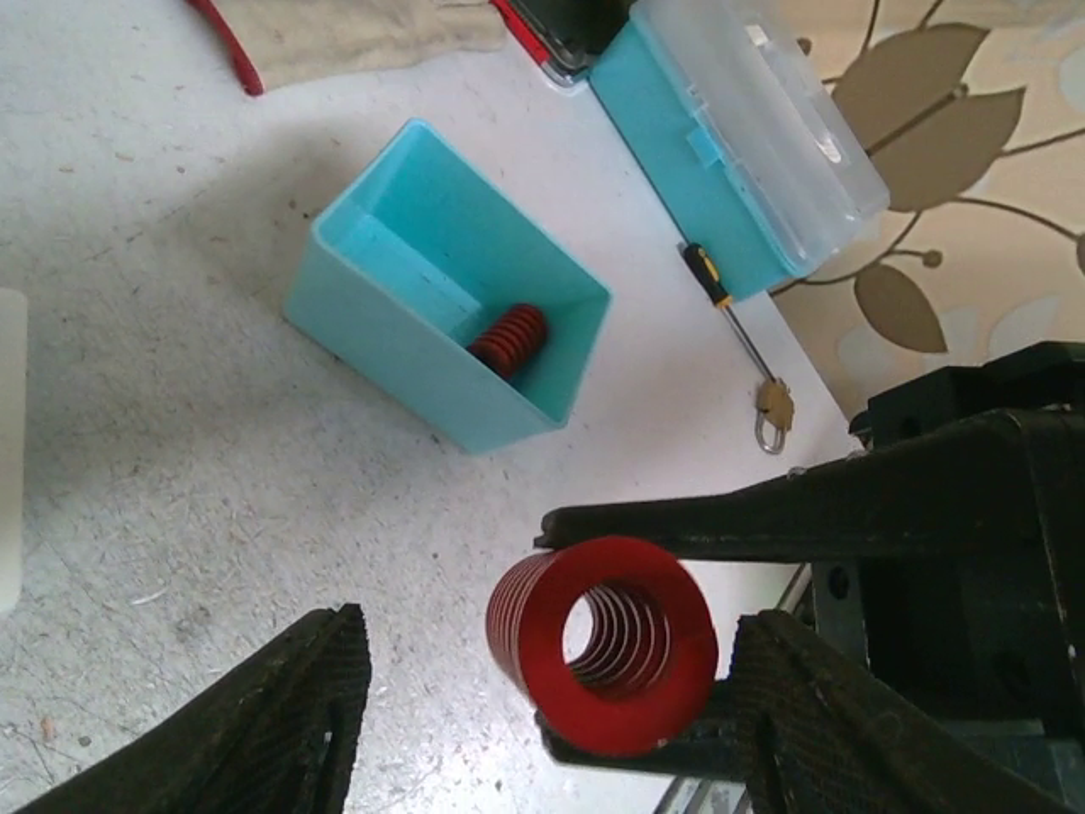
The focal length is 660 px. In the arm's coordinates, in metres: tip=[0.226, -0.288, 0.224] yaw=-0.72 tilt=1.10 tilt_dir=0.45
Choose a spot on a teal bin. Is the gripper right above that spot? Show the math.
Teal bin: pixel (419, 255)
Going straight down, the gripper lands at: (558, 647)
Gap right in the picture ≈ 0.050 m (measured in the arm's xy plane; from this camera angle, the point appears left of the landing spot)
Gap up in the picture ≈ 0.257 m
Picture right, in the arm's axes = (cos(yaw), sin(yaw)) = (cos(-0.72), sin(-0.72)) = (0.752, -0.659)
Picture up, in the arm's axes = (-sin(yaw), cos(yaw)) = (0.659, 0.752)
Move = gap right × picture right + gap up × picture up = 0.050 × (0.752, -0.659) + 0.257 × (0.659, 0.752) = (0.207, 0.160) m
Goal = tip + move = (0.226, -0.288) + (0.207, 0.160) = (0.433, -0.128) m
Distance to move = √(0.207² + 0.160²) = 0.262 m
Lined up (within 0.02 m)? 0.262 ≥ 0.02, so no
